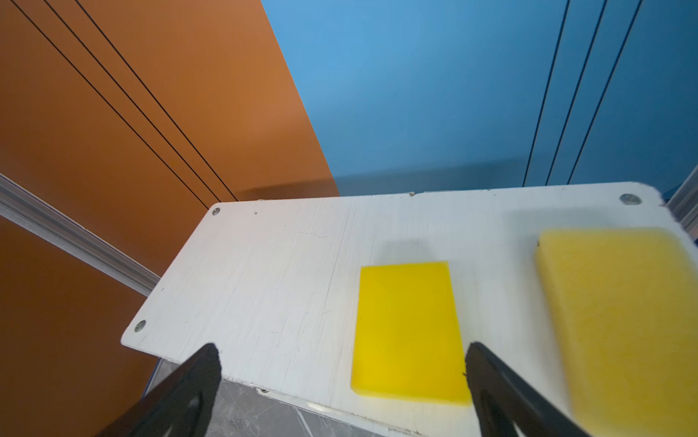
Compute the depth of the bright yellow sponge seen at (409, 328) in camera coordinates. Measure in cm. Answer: 17.4 cm.
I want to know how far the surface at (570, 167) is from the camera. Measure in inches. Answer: 16.9 in.
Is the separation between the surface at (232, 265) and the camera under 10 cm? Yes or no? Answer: No.
